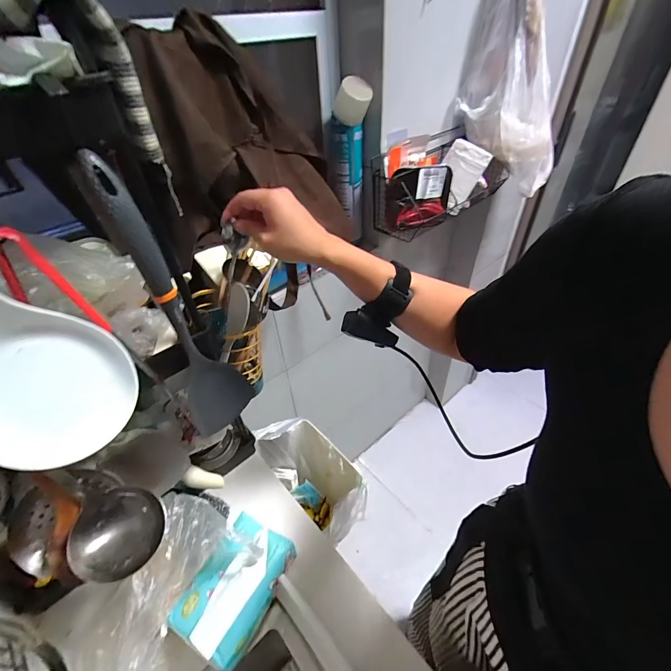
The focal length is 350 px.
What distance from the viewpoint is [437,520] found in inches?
48.66

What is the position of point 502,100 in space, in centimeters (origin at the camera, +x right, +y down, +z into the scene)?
(35.9, -50.3, 74.5)

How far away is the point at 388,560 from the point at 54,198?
1.260 m

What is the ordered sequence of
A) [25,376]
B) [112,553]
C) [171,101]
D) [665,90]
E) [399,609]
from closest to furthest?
1. [25,376]
2. [112,553]
3. [171,101]
4. [399,609]
5. [665,90]

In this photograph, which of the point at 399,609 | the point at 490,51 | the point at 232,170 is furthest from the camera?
the point at 399,609

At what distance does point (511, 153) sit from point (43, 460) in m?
0.951

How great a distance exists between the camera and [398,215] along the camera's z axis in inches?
30.24

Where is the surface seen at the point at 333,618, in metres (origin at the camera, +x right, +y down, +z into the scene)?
(-0.002, 0.388, 0.476)

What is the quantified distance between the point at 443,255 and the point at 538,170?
0.383 meters

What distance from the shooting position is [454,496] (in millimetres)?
1304

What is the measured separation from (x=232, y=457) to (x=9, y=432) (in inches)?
13.77

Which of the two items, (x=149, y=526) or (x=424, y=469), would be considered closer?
(x=149, y=526)

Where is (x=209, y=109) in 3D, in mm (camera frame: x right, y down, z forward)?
(-187, -335, 516)

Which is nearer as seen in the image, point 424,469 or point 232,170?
point 232,170

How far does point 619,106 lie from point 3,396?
219.1cm

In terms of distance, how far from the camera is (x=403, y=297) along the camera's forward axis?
0.408 metres

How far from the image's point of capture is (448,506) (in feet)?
4.179

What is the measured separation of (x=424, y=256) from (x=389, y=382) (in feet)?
1.993

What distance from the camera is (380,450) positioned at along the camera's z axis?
1.459m

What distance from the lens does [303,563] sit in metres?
0.510

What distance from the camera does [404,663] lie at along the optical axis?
18.11 inches

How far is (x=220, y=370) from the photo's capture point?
0.482m

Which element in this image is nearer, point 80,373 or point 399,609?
point 80,373
